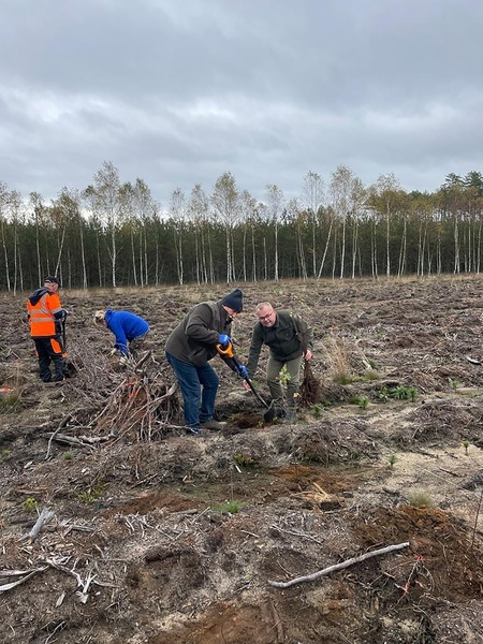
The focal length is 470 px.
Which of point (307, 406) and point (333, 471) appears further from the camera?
point (307, 406)

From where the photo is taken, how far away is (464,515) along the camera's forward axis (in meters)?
3.58

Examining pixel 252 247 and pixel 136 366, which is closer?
pixel 136 366

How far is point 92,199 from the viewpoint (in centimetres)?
3466

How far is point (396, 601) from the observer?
2773mm

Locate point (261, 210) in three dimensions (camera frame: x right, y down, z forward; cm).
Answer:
(175, -980, 4119)

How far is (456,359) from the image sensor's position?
8.32 metres

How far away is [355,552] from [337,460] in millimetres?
1601

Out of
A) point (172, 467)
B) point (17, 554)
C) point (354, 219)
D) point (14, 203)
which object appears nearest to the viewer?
point (17, 554)

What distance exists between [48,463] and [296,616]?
3.11 metres

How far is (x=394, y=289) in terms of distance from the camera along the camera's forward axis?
22625 millimetres

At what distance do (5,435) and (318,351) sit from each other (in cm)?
601

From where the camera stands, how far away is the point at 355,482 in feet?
13.9

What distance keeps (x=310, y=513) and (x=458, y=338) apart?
25.0 feet

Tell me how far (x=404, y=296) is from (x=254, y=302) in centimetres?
594

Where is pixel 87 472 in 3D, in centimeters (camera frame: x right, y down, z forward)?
(-144, 141, 437)

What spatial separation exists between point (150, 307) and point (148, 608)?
1572 cm

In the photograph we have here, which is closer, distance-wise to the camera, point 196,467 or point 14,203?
point 196,467

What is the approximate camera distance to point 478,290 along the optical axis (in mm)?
19953

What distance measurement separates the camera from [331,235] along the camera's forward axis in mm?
41250

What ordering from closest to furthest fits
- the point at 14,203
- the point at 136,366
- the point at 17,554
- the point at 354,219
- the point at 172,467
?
the point at 17,554
the point at 172,467
the point at 136,366
the point at 14,203
the point at 354,219

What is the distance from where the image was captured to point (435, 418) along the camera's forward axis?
550 cm

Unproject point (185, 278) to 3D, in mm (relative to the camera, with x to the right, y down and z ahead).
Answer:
(-5051, -3897, 41844)
